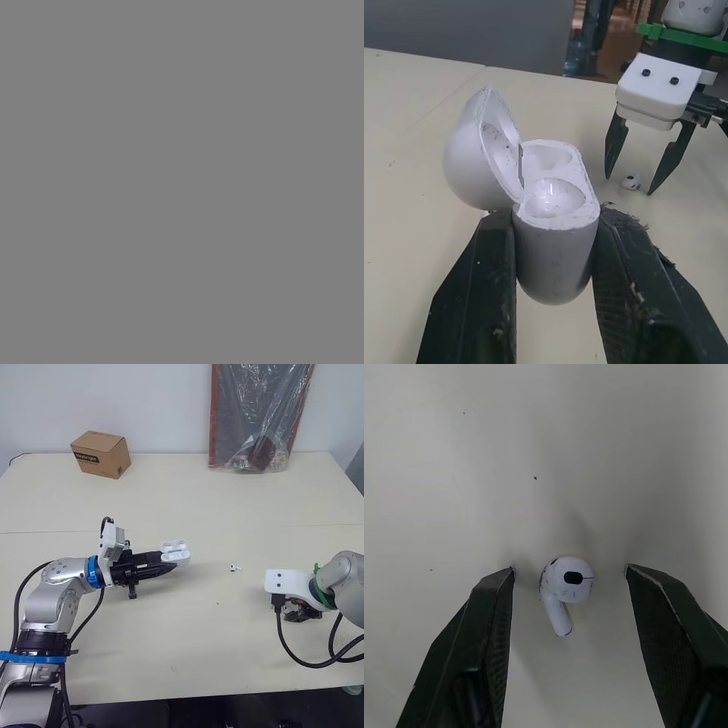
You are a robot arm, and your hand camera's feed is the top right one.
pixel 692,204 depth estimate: 13.3 inches
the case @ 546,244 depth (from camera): 3.0 inches
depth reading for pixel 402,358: 6.9 inches
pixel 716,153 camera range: 17.2 inches
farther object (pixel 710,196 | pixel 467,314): Pixel 710,196
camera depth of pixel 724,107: 9.7 inches
